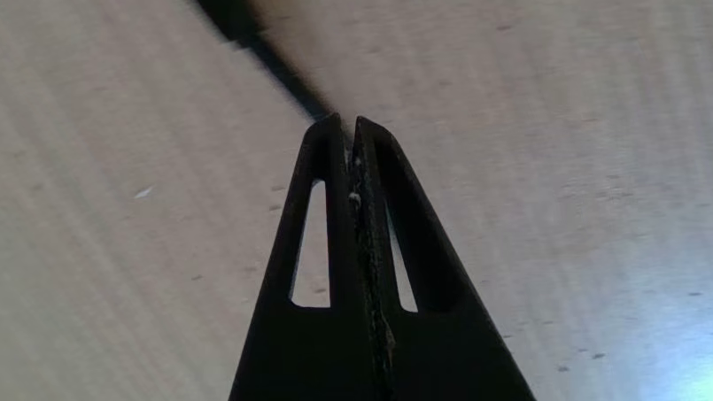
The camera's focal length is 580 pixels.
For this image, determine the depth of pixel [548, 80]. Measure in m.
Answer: Roughly 0.147 m.
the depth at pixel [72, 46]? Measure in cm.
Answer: It's 15.6 cm away.
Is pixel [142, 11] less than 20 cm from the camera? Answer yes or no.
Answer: yes
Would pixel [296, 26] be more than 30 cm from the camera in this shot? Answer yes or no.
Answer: no
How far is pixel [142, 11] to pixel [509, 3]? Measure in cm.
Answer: Roughly 9.5 cm.
